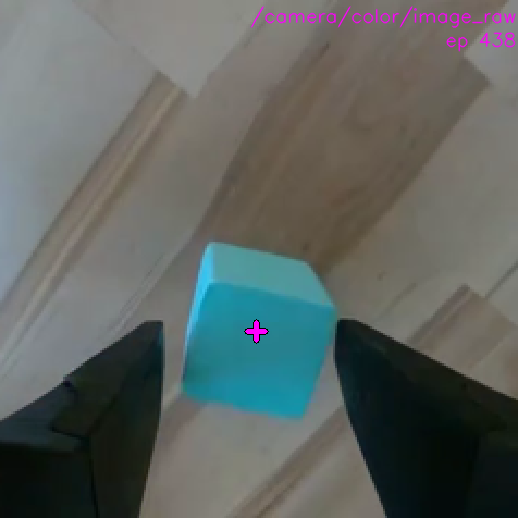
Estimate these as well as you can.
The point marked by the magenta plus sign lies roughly 0.5 in from the fingertips.
